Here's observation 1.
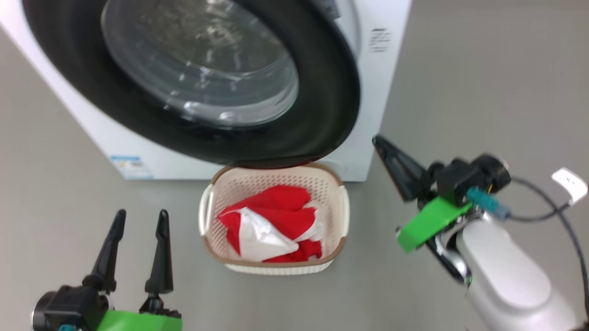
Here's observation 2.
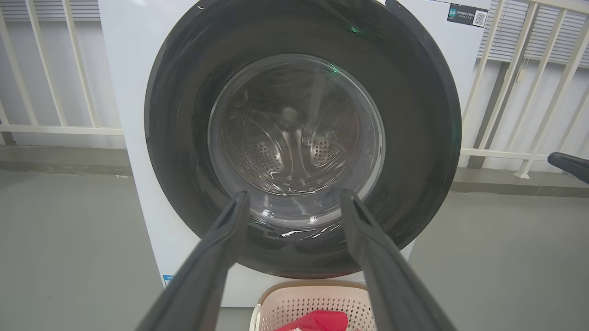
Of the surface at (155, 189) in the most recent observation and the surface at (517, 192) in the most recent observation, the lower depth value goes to the surface at (155, 189) in the most recent observation.
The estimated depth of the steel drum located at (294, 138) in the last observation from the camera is 433 millimeters.
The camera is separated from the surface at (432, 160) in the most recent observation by 349 millimeters.
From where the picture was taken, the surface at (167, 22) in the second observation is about 320 millimeters away.
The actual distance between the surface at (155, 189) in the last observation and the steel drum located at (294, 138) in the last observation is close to 283 millimeters.
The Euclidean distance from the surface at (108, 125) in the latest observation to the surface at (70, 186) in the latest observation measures 356 millimeters.
